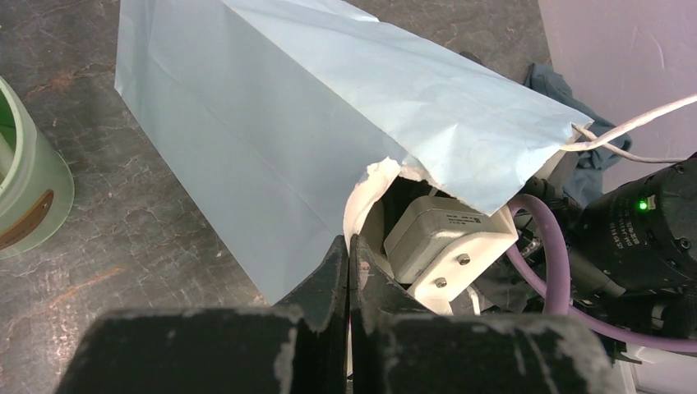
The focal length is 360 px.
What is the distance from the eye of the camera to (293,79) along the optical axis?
16.2cm

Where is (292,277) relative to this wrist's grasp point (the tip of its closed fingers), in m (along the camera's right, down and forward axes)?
(-0.032, 0.025, 0.044)

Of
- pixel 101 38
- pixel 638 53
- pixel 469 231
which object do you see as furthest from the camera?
pixel 638 53

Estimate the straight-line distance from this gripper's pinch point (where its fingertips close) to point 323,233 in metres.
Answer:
0.019

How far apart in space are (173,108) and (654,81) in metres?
0.809

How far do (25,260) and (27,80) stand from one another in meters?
0.146

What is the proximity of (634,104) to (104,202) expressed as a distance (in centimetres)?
86.7

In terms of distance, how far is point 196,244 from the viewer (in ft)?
1.111

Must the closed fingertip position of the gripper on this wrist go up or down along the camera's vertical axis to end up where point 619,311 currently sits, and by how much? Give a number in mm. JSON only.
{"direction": "down", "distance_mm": 56}

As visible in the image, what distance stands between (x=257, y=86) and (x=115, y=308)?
0.806 feet

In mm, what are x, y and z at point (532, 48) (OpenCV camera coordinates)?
(364, -308, 722)

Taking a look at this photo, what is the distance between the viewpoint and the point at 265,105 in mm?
177

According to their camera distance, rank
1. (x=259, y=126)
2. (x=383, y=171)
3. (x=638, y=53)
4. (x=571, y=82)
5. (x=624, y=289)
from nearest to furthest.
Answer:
(x=383, y=171), (x=259, y=126), (x=624, y=289), (x=638, y=53), (x=571, y=82)

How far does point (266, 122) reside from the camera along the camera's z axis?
180 mm

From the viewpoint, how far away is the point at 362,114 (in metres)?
0.142

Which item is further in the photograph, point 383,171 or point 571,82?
point 571,82

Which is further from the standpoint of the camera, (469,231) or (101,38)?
(101,38)

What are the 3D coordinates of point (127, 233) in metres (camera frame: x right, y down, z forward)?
(-0.199, 0.031, 0.310)

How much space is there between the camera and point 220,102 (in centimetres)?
20.2

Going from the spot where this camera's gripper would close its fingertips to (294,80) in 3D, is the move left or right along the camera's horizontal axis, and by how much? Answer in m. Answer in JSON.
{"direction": "left", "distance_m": 0.025}

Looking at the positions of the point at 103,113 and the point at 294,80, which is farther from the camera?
the point at 103,113

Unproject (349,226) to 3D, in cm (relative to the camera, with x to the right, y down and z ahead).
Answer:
(-0.2, 1.0, 12.7)

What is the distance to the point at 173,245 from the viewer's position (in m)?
0.328

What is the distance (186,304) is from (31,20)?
275 millimetres

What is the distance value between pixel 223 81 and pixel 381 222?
0.115 metres

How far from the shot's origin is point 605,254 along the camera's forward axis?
0.623 ft

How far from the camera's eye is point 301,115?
0.535ft
